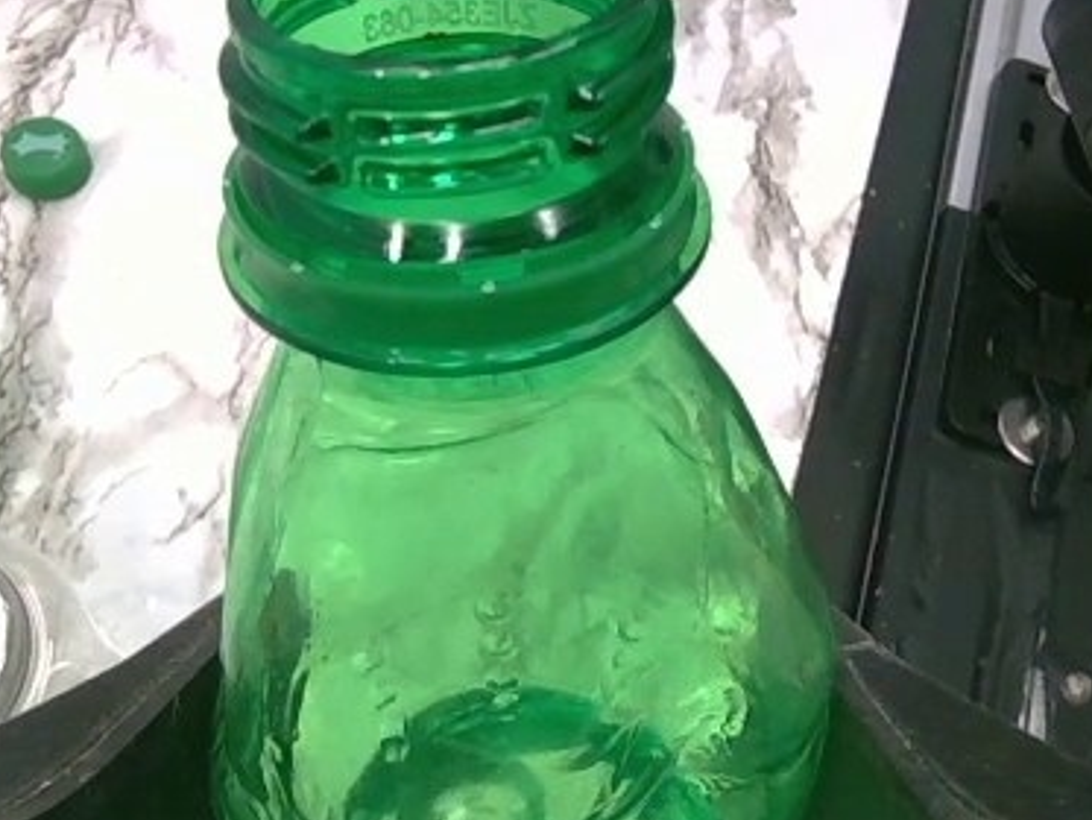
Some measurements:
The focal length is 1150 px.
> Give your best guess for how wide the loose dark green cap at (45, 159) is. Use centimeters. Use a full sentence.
For the loose dark green cap at (45, 159), the width is 3.1 centimeters.
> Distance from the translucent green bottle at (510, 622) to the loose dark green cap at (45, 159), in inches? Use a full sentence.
The estimated distance from the translucent green bottle at (510, 622) to the loose dark green cap at (45, 159) is 15.5 inches.
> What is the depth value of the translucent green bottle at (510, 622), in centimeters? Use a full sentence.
The estimated depth of the translucent green bottle at (510, 622) from the camera is 8.3 centimeters.
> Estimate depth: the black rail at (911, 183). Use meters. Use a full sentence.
Along the camera's viewing axis, the black rail at (911, 183) is 0.488 meters out.
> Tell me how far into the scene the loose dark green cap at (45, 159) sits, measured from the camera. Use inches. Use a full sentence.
The loose dark green cap at (45, 159) is at a depth of 16.1 inches.
